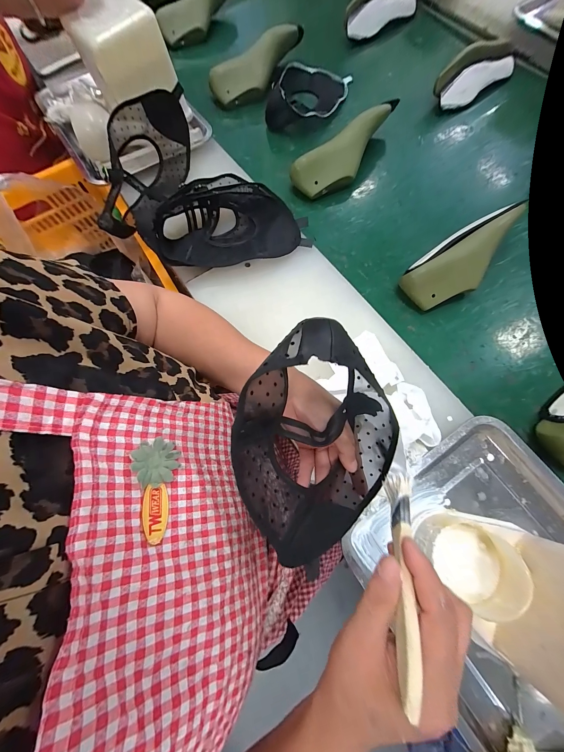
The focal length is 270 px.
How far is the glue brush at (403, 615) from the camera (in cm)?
19.8
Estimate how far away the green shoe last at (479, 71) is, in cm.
65.5
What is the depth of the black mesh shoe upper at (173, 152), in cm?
51.4
